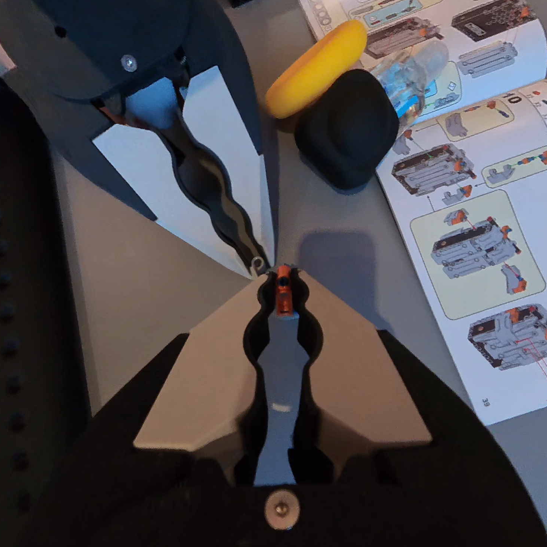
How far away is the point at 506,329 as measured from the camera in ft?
0.54

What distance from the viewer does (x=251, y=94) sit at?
0.495ft

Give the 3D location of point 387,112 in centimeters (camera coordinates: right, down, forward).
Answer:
(6.0, -8.2, 16.2)

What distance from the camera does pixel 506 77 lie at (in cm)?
19.6

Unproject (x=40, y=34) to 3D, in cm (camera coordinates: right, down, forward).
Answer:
(-8.5, -8.7, 12.4)

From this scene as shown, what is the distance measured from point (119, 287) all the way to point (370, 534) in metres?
0.20

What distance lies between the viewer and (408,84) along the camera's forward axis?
7.02 inches

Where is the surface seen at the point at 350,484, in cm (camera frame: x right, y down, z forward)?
(1.5, 4.0, 5.3)

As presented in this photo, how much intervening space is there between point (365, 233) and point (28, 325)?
213 mm

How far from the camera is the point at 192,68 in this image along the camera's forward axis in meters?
0.14

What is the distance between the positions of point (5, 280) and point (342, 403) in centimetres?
22.3

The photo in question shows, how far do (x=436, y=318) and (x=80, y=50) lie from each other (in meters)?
0.21

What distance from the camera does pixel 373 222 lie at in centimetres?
19.3

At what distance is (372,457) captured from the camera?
0.191 feet

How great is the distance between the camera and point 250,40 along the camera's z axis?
0.24 metres

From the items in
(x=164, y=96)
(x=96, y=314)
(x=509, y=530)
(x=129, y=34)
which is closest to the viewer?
(x=509, y=530)

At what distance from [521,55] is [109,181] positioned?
253mm

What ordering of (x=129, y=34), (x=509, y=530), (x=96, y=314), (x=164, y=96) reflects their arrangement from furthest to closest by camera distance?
(x=96, y=314)
(x=164, y=96)
(x=129, y=34)
(x=509, y=530)

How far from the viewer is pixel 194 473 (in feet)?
0.18

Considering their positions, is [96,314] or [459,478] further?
[96,314]

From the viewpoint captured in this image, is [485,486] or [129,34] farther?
[129,34]

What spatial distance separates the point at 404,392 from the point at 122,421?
0.222 ft
